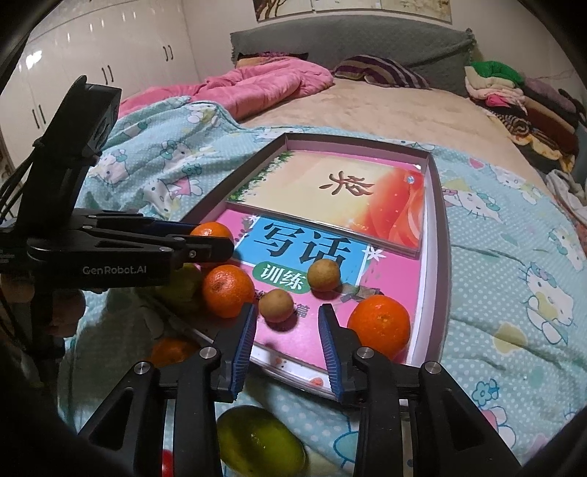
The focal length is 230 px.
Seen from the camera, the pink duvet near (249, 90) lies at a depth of 54.1 centimetres.
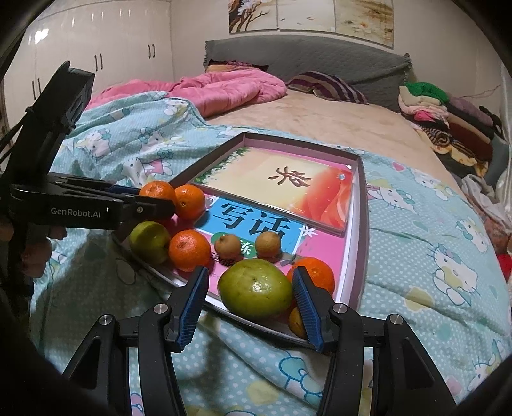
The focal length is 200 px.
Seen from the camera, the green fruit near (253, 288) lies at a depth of 11.2 centimetres.
